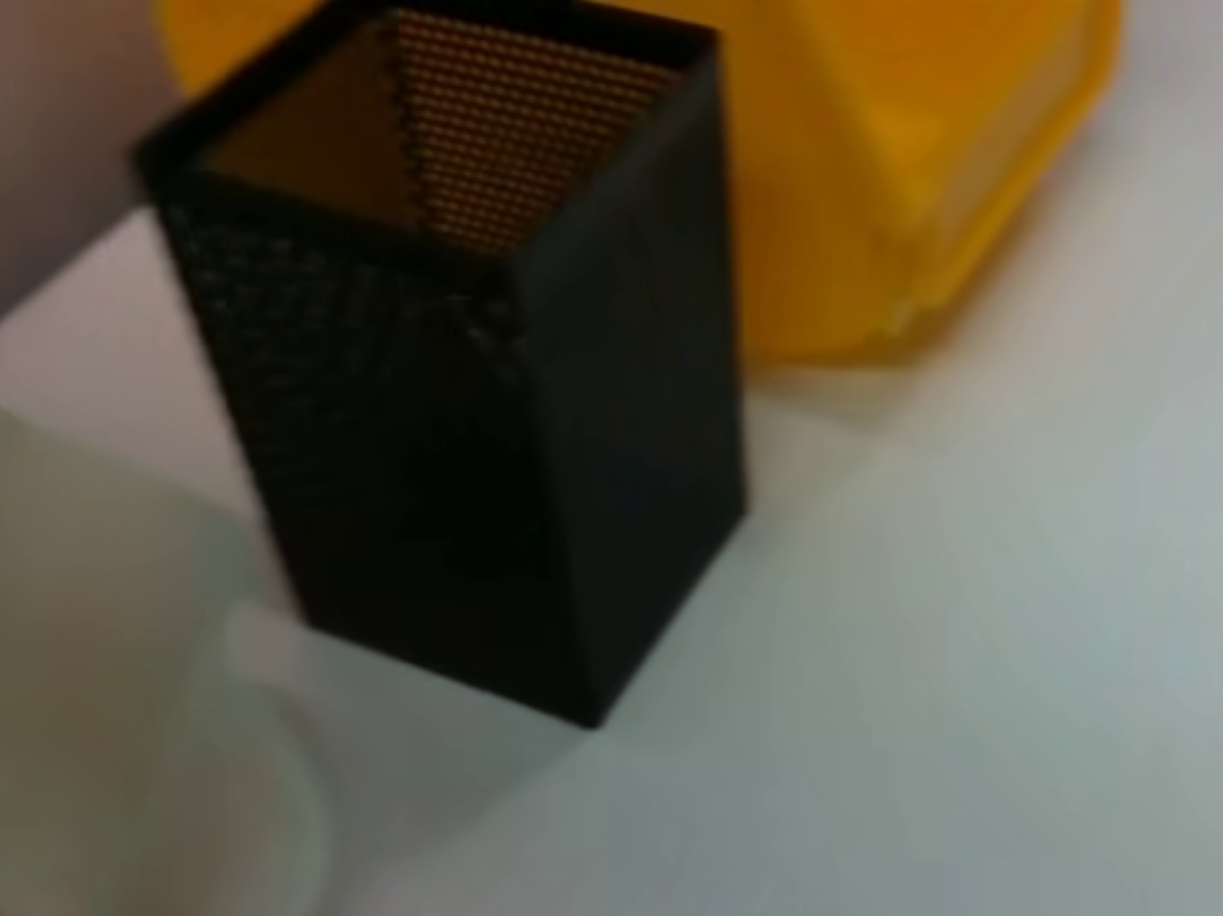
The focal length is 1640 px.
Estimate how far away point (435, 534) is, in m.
0.291
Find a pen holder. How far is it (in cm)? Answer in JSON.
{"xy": [475, 351], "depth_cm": 25.2}
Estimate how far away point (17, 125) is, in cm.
43.7
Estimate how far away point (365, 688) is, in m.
0.324
